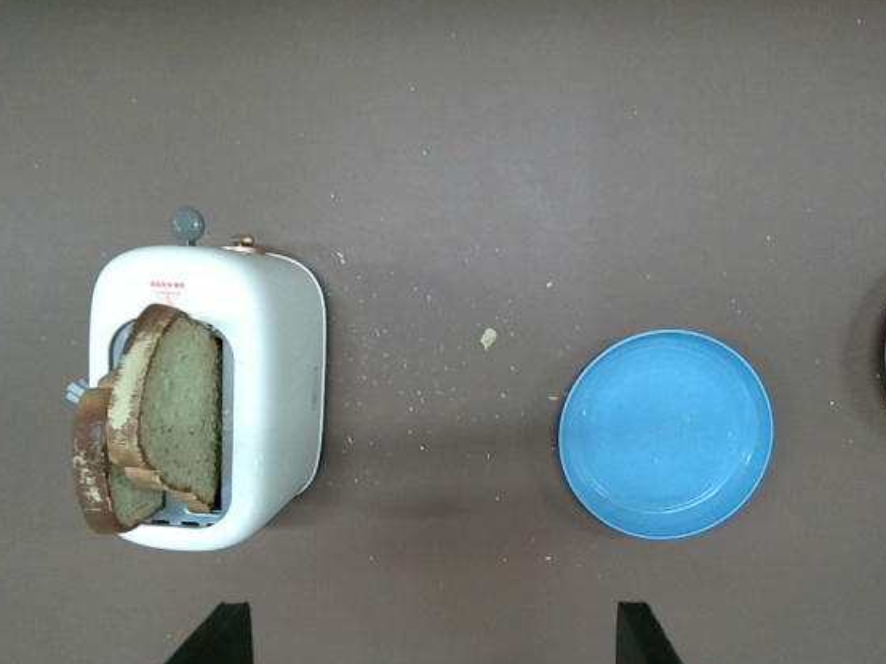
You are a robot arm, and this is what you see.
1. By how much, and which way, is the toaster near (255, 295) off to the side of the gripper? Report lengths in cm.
14.6 to the left
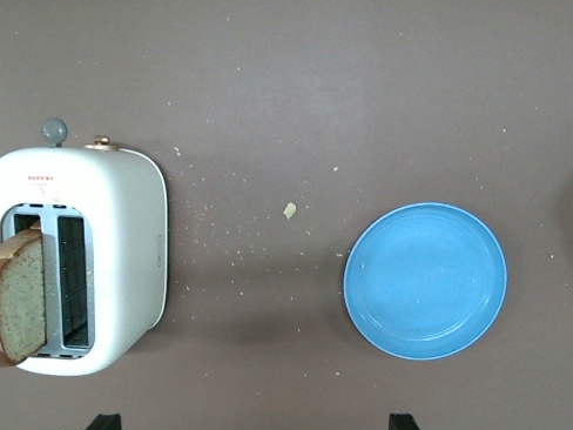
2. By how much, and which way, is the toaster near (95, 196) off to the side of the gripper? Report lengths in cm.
16.3 to the left
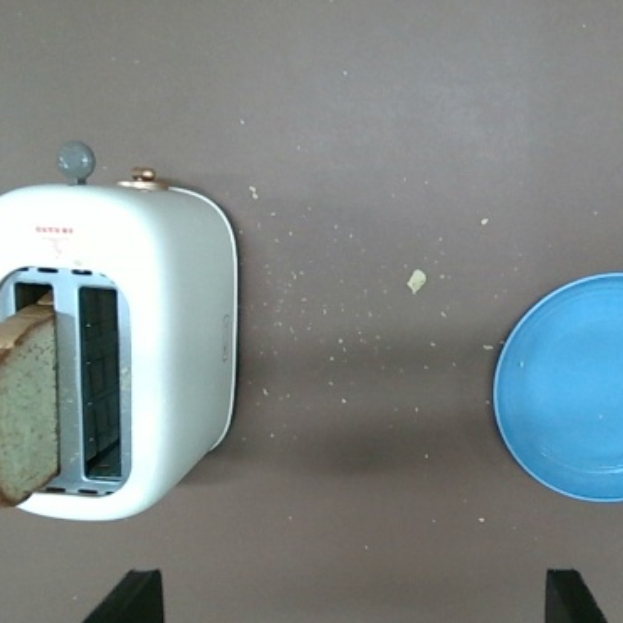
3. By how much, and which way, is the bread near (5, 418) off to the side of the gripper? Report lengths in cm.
21.2 to the left
